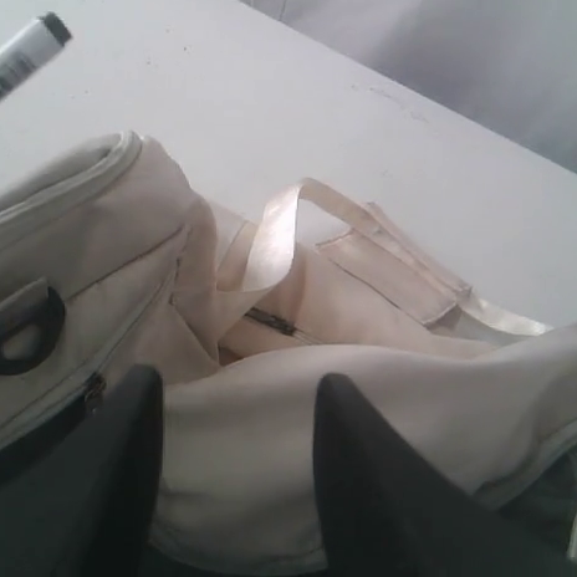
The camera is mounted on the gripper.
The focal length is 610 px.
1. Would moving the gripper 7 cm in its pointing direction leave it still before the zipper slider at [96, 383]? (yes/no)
yes
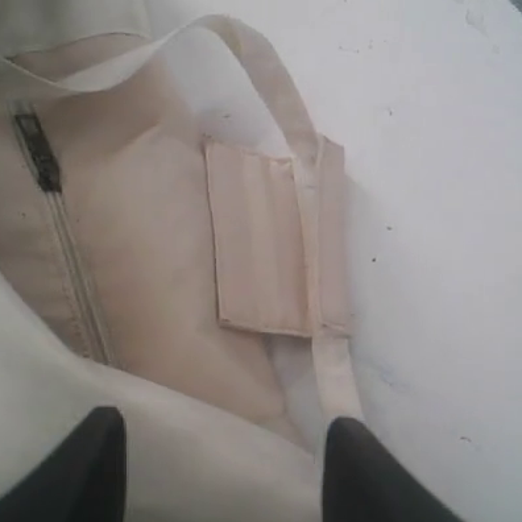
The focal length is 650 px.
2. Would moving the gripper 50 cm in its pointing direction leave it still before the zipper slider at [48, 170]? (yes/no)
no
